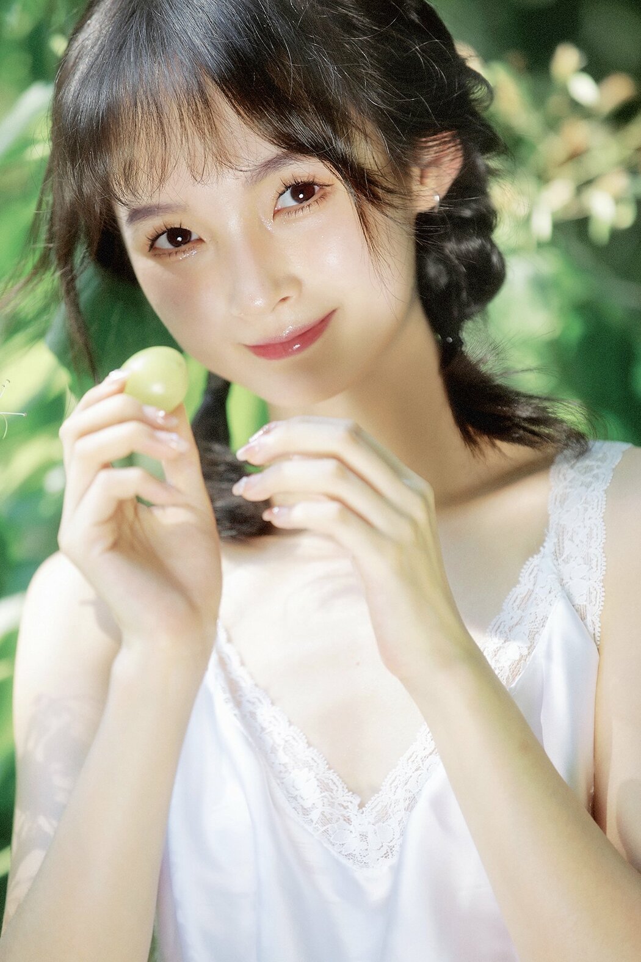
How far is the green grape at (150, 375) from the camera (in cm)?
292.0
